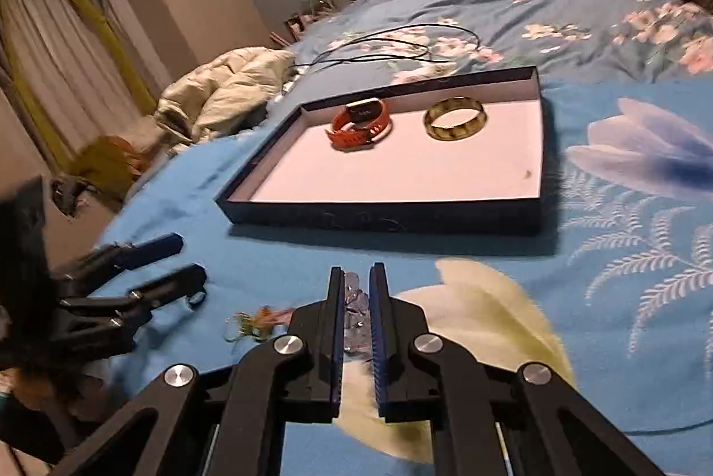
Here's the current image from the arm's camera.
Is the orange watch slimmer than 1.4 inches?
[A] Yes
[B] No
B
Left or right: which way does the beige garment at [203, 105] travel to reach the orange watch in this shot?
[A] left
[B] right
B
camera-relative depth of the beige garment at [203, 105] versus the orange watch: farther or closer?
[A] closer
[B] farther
B
